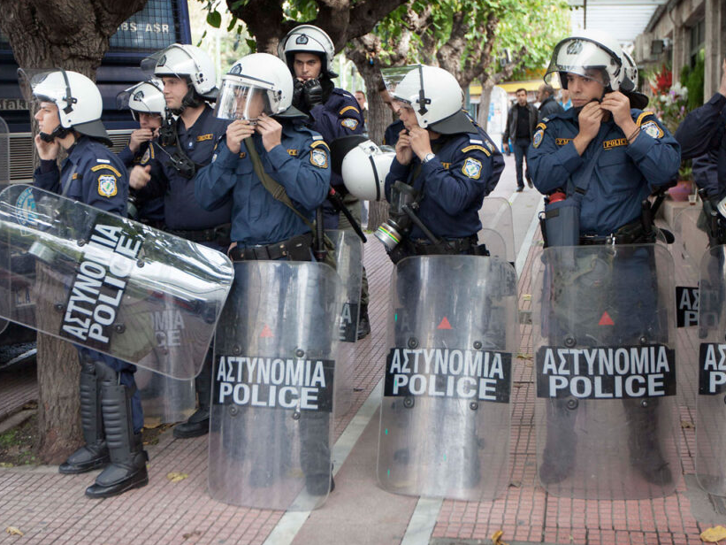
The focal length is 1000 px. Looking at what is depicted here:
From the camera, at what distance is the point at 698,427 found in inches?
178

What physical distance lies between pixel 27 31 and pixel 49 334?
1572 millimetres

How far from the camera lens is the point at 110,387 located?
4626mm

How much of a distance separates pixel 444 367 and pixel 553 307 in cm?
55

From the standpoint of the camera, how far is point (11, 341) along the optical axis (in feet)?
20.7

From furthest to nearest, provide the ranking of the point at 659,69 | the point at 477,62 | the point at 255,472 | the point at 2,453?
the point at 477,62 → the point at 659,69 → the point at 2,453 → the point at 255,472

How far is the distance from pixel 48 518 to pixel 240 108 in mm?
2034

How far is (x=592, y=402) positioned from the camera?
14.6 ft

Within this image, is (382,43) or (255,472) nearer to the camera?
(255,472)

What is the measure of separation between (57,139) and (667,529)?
10.9ft

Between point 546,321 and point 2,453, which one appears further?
point 2,453

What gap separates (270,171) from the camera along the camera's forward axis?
4.70m

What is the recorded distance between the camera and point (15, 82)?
21.4 feet

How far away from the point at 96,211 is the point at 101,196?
22cm

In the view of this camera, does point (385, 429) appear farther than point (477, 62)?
No

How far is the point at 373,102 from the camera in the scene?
13934 mm

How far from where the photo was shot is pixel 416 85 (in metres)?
4.61

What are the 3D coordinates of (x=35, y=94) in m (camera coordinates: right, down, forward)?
(-1.57, -0.86, 4.77)

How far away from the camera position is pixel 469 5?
56.7ft

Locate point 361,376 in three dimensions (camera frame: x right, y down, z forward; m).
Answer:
(-0.01, 0.70, 6.74)

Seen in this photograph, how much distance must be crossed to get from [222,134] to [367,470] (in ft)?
6.21

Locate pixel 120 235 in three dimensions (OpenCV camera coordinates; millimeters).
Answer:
(-1095, -166, 4496)

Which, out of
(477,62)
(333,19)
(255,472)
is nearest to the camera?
(255,472)
